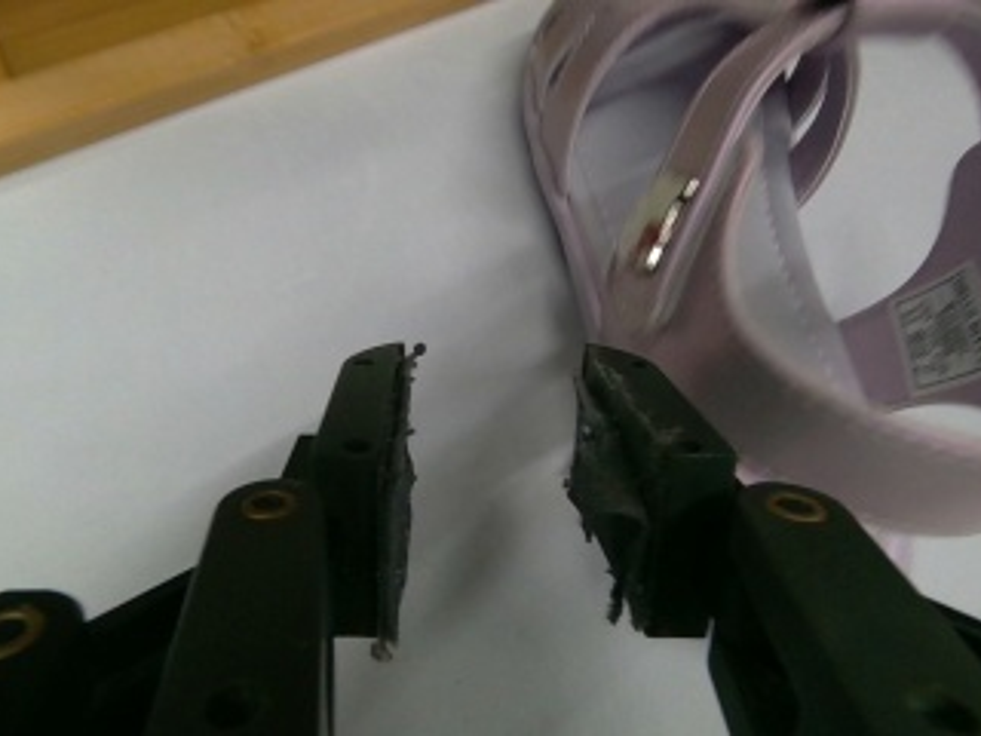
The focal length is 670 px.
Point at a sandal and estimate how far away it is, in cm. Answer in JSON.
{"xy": [666, 102], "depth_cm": 19.0}
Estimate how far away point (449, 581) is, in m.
0.127
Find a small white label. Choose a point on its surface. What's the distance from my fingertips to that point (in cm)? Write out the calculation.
Where the fingertips would meet: pixel (495, 412), depth ~ 11.4 cm
Small white label: pixel (945, 323), depth ~ 12.2 cm
Ahead = object depth - fingertip depth = 12.2 - 11.4 = 0.8 cm
Right of the fingertips ~ 8.4 cm
Down from the fingertips ~ -1.6 cm
Total distance = sqrt(ahead**2 + right**2 + down**2) = sqrt(0.8**2 + 8.4**2 + (-1.6)**2) = 8.6 cm
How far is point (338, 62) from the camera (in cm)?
19.1
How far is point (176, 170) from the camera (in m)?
0.170
